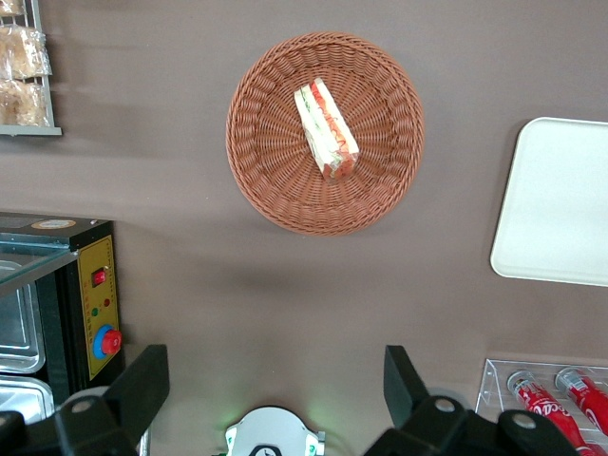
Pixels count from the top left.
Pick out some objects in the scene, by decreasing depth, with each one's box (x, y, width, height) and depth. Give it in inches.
- clear plastic container: [475, 359, 133, 91], 27.8 in
- red soda bottle: [556, 368, 52, 67], 25.9 in
- red soda bottle: [507, 370, 91, 86], 25.6 in
- white tray: [491, 118, 117, 168], 24.2 in
- round wicker basket: [226, 32, 198, 204], 23.6 in
- bagged bread: [0, 80, 49, 46], 22.5 in
- black yellow oven: [0, 213, 124, 196], 22.0 in
- bagged bread: [0, 25, 51, 54], 21.8 in
- wrapped sandwich: [294, 78, 65, 104], 18.9 in

